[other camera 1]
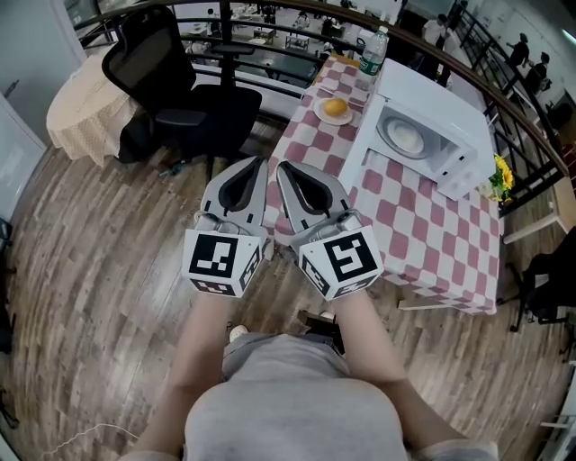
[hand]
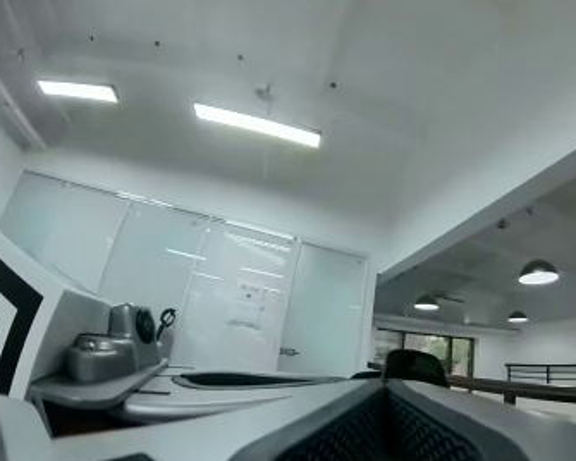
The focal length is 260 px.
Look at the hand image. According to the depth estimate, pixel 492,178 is 1.44 m from the camera.
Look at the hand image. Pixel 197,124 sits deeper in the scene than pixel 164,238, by 0.51 m.
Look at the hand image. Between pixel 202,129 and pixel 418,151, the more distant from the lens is pixel 202,129.
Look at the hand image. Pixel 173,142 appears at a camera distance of 4.06 m.
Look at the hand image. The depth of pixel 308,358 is 2.77 m.
